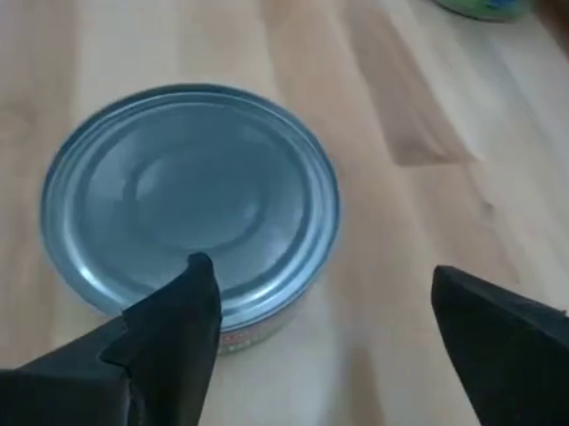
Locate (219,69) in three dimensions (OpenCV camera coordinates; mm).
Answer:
(-24, -53, 155)

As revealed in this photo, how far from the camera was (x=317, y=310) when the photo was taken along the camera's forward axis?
123mm

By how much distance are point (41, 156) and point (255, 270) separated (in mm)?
75

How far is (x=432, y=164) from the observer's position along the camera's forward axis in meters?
0.154

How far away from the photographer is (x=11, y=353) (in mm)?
105

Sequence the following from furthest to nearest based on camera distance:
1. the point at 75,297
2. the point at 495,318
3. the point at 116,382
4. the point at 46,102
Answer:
the point at 46,102
the point at 75,297
the point at 495,318
the point at 116,382

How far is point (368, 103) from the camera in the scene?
0.527 ft

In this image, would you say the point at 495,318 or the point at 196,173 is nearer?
the point at 495,318

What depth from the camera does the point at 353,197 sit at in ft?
0.464

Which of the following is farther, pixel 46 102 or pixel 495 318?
pixel 46 102

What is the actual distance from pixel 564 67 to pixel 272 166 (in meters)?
0.158

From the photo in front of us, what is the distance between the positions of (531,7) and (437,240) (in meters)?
0.153

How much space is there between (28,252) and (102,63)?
2.80 inches

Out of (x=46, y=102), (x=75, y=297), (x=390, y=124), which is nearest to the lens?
(x=75, y=297)

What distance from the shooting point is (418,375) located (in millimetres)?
120

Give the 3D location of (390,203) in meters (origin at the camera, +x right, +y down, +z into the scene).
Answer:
(0.036, -0.003, 0.143)

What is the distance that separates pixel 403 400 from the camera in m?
0.116

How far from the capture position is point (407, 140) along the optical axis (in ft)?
0.513

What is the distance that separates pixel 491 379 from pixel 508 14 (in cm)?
19.1

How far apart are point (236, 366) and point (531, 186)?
12.6cm

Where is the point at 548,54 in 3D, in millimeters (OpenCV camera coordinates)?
(124, -75, 194)

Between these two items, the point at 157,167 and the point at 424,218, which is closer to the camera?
the point at 157,167

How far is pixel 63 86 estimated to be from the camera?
141 mm
